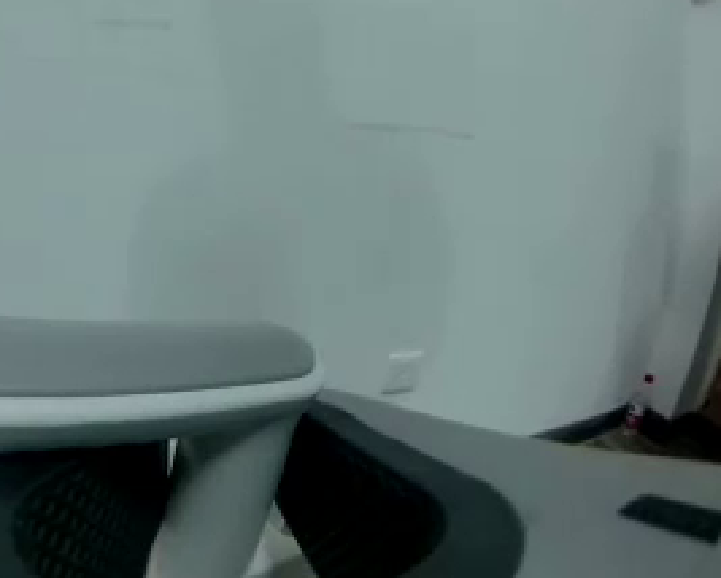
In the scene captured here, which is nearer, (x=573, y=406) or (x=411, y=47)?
(x=411, y=47)

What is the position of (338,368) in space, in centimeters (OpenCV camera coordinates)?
(-4.3, 17.2, 91.0)

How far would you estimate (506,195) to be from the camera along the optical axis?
3.096 ft

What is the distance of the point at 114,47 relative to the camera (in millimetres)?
507

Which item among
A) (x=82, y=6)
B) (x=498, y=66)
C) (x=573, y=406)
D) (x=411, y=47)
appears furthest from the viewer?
(x=573, y=406)

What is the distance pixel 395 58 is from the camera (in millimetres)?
725

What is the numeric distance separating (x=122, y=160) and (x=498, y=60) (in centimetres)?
80.6

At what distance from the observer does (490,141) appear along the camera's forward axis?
0.878 meters

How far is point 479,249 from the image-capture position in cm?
95.8

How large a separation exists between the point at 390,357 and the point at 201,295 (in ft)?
1.461

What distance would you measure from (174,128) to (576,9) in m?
1.018

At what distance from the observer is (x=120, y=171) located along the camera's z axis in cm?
58.7

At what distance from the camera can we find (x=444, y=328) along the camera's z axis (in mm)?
991

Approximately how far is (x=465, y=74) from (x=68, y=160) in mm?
803

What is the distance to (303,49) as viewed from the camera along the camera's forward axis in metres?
0.646

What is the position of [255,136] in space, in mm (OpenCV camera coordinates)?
(-176, -266, 665)

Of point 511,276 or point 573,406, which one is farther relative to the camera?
point 573,406

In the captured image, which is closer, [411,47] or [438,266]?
[411,47]

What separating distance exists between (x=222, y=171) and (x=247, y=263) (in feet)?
0.590

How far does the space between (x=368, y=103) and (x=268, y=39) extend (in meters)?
0.226

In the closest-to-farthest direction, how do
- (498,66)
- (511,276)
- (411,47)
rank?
(411,47)
(498,66)
(511,276)

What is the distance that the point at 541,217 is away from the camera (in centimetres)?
101.4

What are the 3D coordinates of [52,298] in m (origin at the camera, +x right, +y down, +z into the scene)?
(-0.549, 0.044, 0.611)
